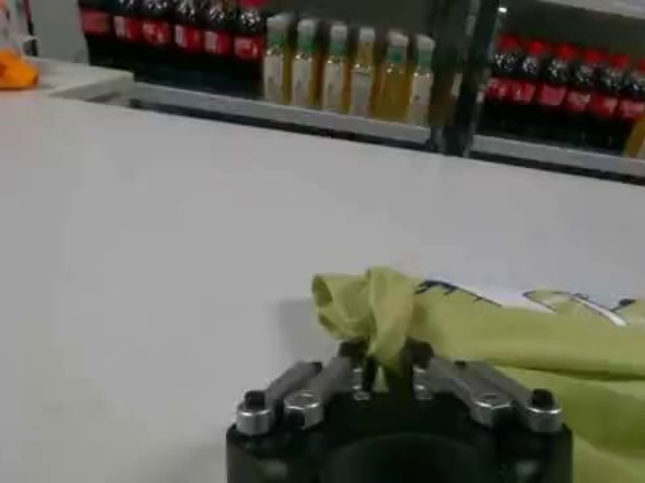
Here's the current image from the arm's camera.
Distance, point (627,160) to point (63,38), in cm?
about 148.5 centimeters
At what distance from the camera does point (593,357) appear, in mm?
about 232 millimeters
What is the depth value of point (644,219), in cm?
about 47.8 centimeters
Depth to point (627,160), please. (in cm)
about 107.5 centimeters
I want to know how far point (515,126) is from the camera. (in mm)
about 1085 millimeters
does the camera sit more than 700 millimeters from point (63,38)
yes
